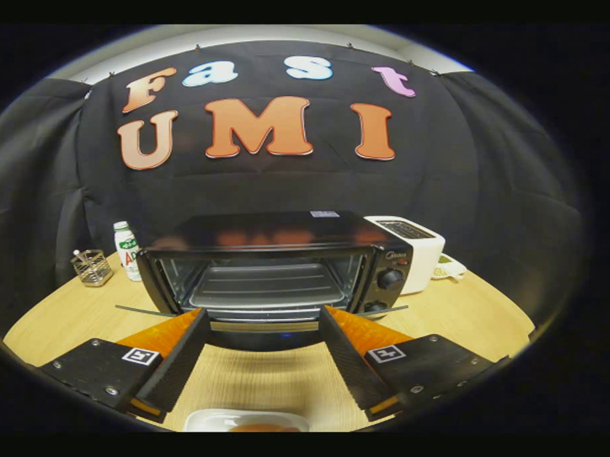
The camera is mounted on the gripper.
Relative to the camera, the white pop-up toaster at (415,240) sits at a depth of 15.7 in.
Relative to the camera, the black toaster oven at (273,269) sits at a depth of 17.4 in.
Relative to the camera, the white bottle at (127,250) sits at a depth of 15.8 in.
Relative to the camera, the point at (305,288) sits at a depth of 14.6 in.
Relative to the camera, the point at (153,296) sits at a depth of 10.0 in.
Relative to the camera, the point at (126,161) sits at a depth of 24.4 in.
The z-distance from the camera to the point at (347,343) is 3.9 in.
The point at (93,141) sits 21.1 in from the camera.
